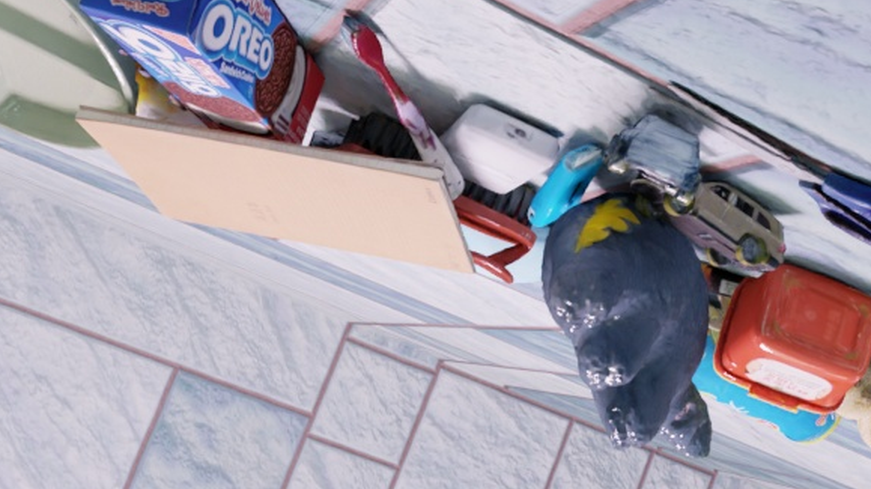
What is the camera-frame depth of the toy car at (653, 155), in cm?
66.4
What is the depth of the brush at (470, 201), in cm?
90.4
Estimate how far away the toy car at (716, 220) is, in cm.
74.1
